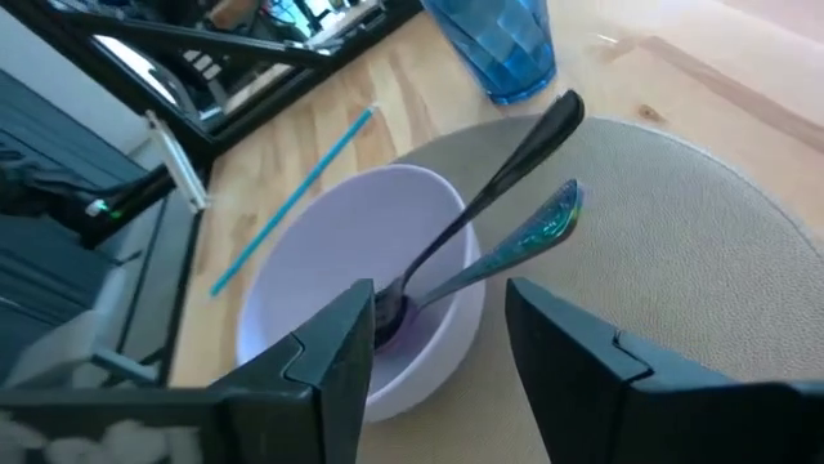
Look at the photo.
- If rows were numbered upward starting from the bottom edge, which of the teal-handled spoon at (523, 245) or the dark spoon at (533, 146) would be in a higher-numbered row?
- the dark spoon
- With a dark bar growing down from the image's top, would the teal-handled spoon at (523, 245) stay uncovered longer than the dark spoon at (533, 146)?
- yes
